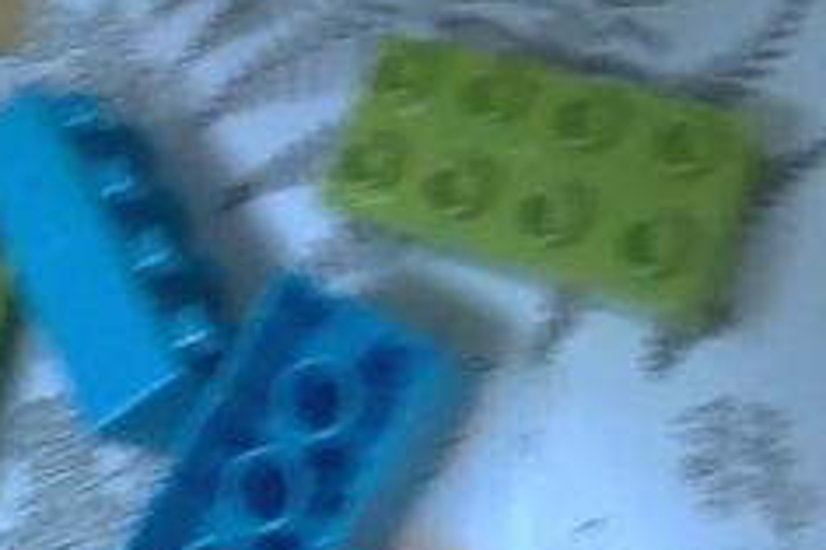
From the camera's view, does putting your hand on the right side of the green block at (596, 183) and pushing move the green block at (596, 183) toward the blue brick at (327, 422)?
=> yes
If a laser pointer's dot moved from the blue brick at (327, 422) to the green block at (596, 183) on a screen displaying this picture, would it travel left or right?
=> right
